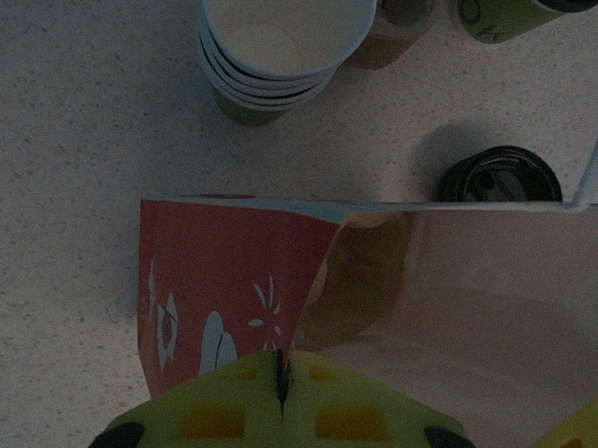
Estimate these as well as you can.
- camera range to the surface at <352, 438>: 3 inches.
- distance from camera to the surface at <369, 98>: 16 inches.
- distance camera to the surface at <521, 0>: 13 inches.
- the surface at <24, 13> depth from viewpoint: 13 inches.
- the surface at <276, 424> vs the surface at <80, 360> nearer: The surface at <276, 424>.
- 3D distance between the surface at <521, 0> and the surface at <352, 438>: 14 inches.
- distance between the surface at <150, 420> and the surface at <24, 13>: 16 inches.
